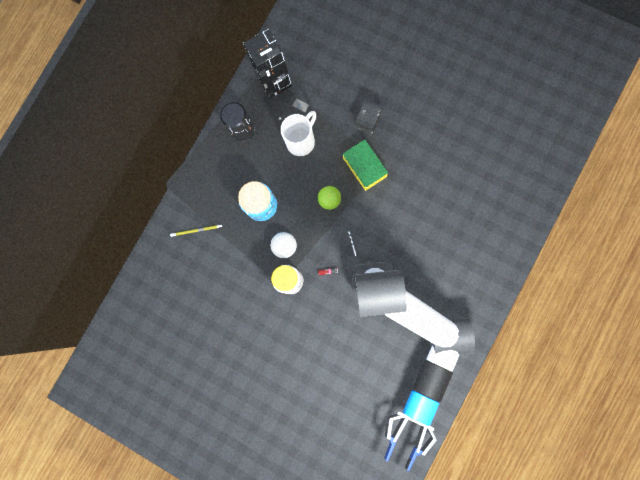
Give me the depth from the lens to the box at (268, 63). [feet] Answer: 4.3 feet.
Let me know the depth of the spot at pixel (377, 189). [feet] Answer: 4.8 feet.
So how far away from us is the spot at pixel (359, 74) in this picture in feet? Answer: 4.9 feet.
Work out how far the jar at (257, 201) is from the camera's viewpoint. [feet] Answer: 4.5 feet.
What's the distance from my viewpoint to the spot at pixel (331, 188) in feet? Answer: 4.6 feet.
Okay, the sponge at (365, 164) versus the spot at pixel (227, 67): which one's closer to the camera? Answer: The sponge at (365, 164).
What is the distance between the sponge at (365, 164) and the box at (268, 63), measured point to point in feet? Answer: 1.1 feet.
